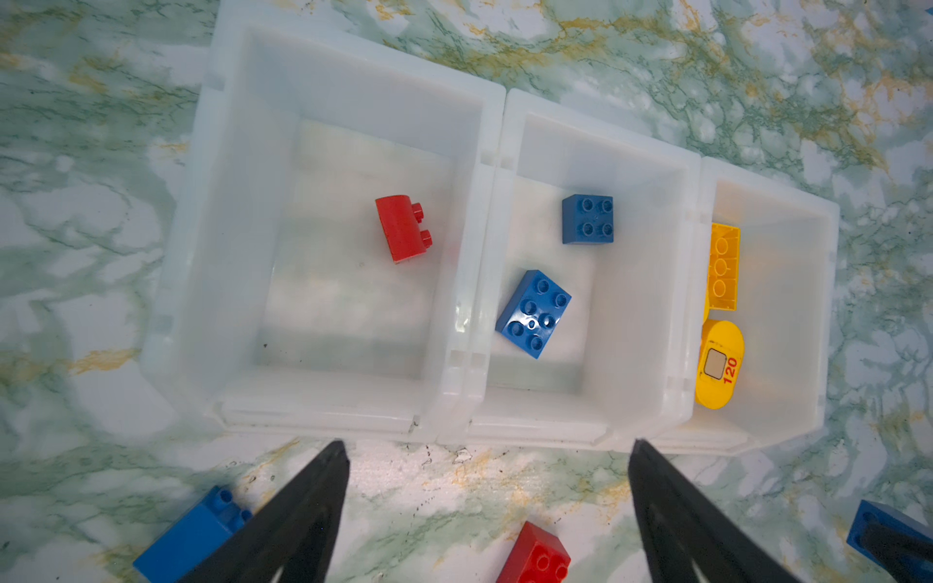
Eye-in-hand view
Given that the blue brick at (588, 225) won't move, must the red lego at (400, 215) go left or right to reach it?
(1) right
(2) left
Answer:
1
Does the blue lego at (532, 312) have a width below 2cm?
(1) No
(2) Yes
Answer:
1
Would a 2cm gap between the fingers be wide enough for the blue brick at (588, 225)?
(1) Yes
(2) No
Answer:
2
